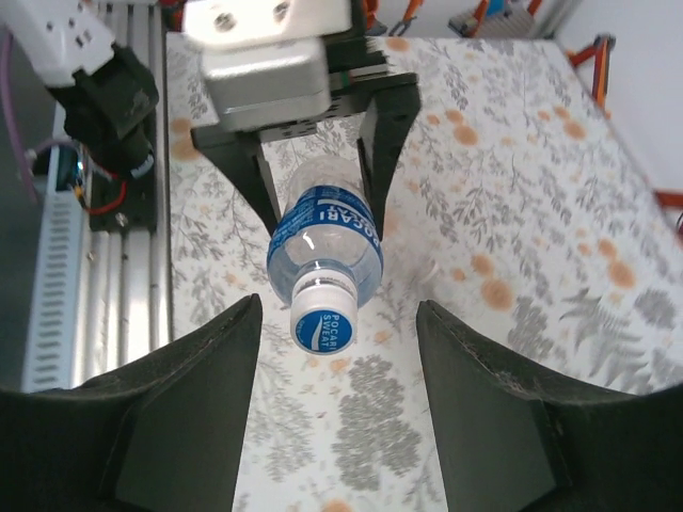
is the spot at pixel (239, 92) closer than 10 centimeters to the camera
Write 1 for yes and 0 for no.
0

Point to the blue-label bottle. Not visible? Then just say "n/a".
(326, 240)

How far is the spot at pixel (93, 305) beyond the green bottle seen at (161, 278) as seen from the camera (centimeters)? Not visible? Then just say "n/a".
n/a

